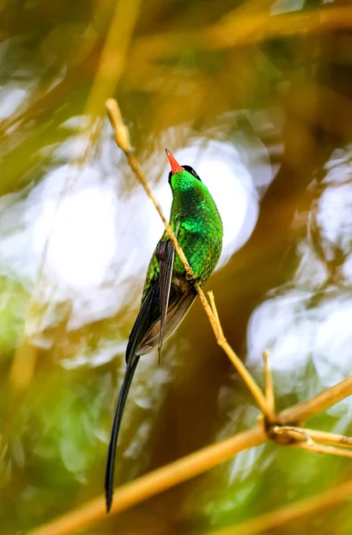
Seen from the camera, the green hummingbird at (170,280) lies at a depth of 20 inches.
In the real scene, the spot at (96,107) and the spot at (180,284) are separated by 7 inches, point to point.
Measured from the camera, the spot at (208,211) is 20 inches away.
Of the two, the spot at (96,107) and the spot at (190,181), the one nearest the camera is the spot at (190,181).
Relative to the camera, the spot at (180,284) sits at a depth of 21 inches.
The spot at (208,211) and the green hummingbird at (170,280) sit about 2 inches from each other.
